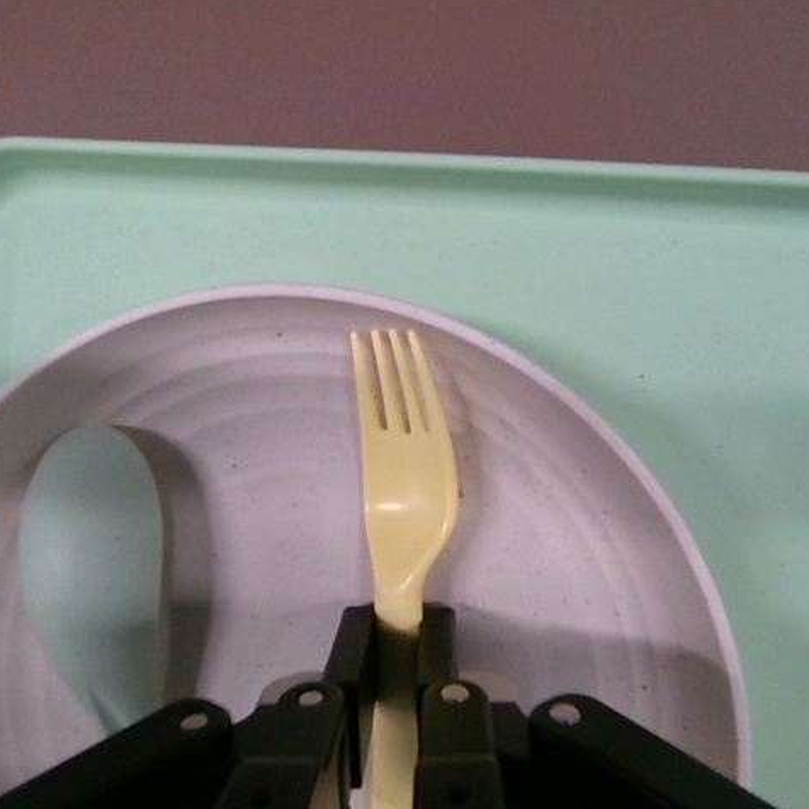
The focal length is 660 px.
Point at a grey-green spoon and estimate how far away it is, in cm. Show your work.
Pixel: (90, 556)
Opposite edges: (91, 425), (91, 712)
Size in the image = 712 - 425 = 287 px
Actual size ≈ 6.8 cm
Distance = focal length * actual size / size in the image = 660 * 6.8 / 287 = 15.6 cm
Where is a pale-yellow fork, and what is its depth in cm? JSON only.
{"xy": [400, 461], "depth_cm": 14.7}
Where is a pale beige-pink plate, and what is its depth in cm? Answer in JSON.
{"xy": [575, 505], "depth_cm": 15.2}
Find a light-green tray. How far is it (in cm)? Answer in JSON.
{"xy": [779, 299], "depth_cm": 15.5}
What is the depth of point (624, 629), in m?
0.154
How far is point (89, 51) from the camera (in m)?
0.176
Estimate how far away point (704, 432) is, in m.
0.157
